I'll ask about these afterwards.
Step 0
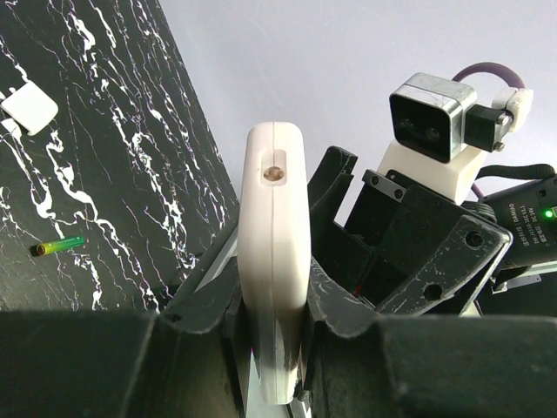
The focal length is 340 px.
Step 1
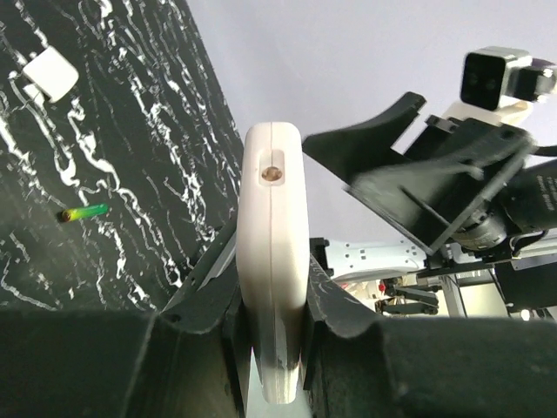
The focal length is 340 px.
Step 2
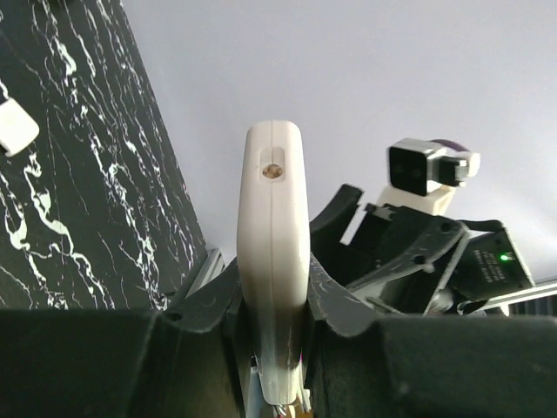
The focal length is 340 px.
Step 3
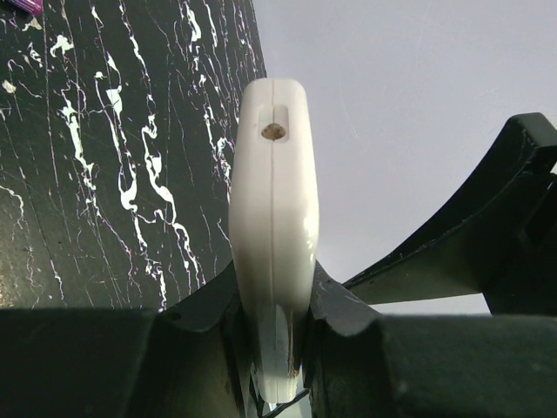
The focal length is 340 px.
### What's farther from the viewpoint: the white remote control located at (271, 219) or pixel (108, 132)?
Pixel (108, 132).

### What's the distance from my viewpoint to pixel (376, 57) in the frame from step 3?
25.2 in.

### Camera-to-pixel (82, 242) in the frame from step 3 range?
8.6 in.

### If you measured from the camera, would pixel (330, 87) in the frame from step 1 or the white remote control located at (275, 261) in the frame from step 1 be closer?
The white remote control located at (275, 261) in the frame from step 1.

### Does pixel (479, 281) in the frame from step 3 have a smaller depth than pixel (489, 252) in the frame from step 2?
Yes.

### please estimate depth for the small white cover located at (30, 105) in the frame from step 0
12.6 in.

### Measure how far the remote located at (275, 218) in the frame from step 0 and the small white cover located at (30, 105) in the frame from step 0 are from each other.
13.9 in.

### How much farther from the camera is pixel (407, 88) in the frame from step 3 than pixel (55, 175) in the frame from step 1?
13.3 in.

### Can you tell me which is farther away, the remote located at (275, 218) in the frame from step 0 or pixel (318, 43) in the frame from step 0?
Pixel (318, 43) in the frame from step 0.

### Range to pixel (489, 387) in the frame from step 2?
1.2 in.

